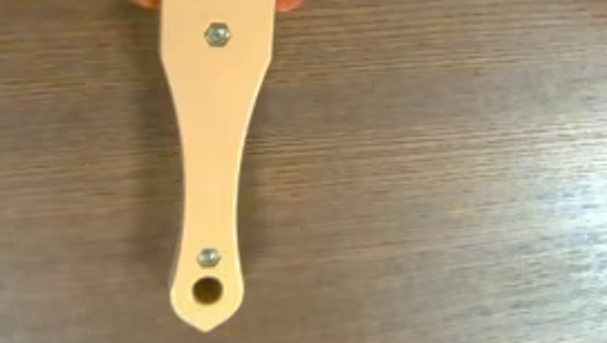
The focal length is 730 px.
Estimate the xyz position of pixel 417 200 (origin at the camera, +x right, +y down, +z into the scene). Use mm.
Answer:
(42, 10, 271)

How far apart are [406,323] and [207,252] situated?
9.3cm

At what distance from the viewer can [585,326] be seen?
0.31 metres

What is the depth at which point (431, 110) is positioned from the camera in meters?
0.26

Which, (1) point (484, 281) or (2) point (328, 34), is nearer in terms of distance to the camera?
(2) point (328, 34)

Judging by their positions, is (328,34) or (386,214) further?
(386,214)

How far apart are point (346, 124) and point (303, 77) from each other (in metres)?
0.02

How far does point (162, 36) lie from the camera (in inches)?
8.34

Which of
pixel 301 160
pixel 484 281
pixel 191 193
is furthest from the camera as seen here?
pixel 484 281

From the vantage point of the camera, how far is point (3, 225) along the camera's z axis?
0.24 metres

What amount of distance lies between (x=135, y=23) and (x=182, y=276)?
0.277 ft

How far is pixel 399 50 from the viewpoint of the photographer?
0.25 meters

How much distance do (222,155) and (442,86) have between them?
0.08 metres

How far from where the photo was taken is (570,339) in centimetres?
31.1

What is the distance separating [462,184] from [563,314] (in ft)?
0.26

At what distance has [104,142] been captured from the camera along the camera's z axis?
0.24 meters

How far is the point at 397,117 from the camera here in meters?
0.26

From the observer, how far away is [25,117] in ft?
0.76

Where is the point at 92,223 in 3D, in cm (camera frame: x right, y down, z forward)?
(-7.1, 1.7, 25.0)

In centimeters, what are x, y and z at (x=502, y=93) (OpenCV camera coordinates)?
(7.1, -2.8, 25.9)

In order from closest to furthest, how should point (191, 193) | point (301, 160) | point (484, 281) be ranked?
point (191, 193), point (301, 160), point (484, 281)

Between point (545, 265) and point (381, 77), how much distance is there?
0.354ft
